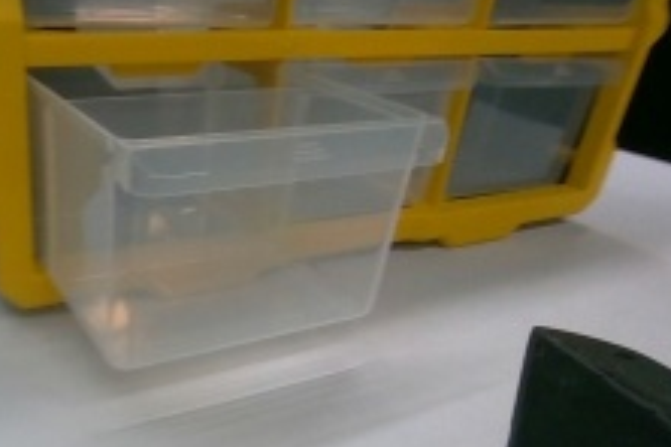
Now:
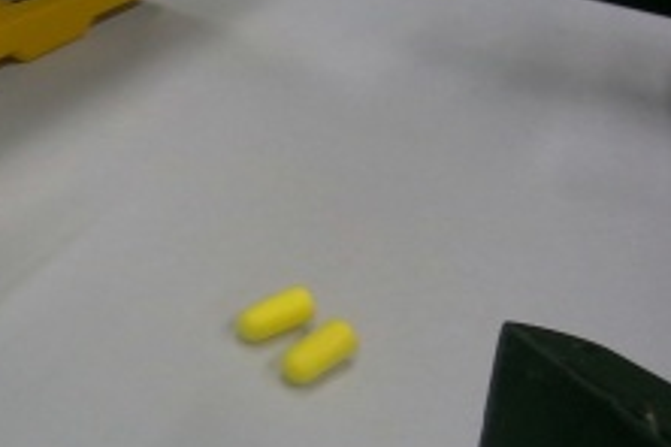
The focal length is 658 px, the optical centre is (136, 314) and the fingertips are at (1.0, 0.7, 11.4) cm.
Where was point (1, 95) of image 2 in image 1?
[421, 268]
